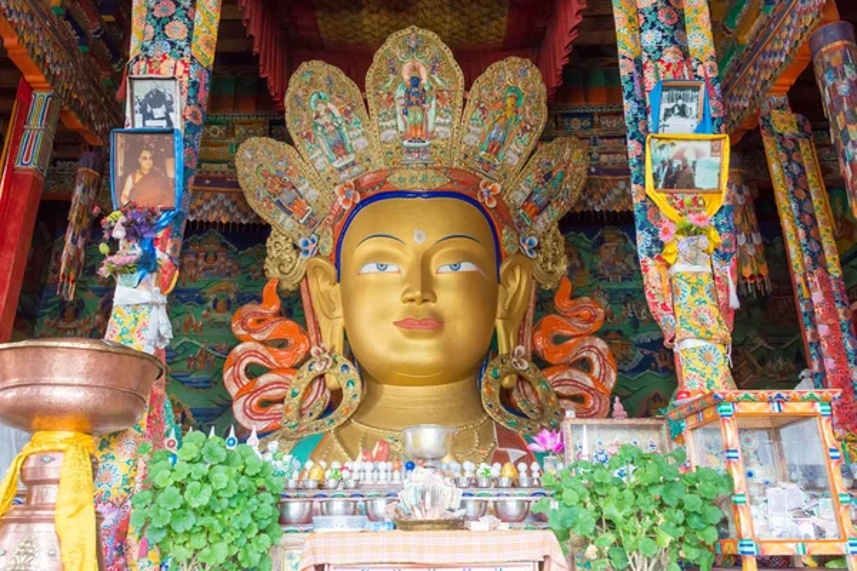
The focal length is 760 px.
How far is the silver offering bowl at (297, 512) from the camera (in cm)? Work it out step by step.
Opposite edges: (279, 511), (312, 511)
Physical size: about 15.5 cm
Apparent size = 312 - 279 = 33 px
Distance from the camera = focal length * physical size / apparent size = 760 * 15.5 / 33 = 357.0 cm
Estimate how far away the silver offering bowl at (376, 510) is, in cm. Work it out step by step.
Opposite edges: (364, 503), (390, 503)
Physical size: about 12.0 cm
Apparent size = 390 - 364 = 26 px
Distance from the camera = focal length * physical size / apparent size = 760 * 12.0 / 26 = 350.8 cm
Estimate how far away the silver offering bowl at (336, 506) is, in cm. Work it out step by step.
Opposite edges: (320, 506), (357, 506)
Physical size: about 17.2 cm
Apparent size = 357 - 320 = 37 px
Distance from the camera = focal length * physical size / apparent size = 760 * 17.2 / 37 = 353.3 cm
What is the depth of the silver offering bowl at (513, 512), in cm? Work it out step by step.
Opposite edges: (494, 510), (529, 510)
Physical size: about 16.6 cm
Apparent size = 529 - 494 = 35 px
Distance from the camera = focal length * physical size / apparent size = 760 * 16.6 / 35 = 360.5 cm
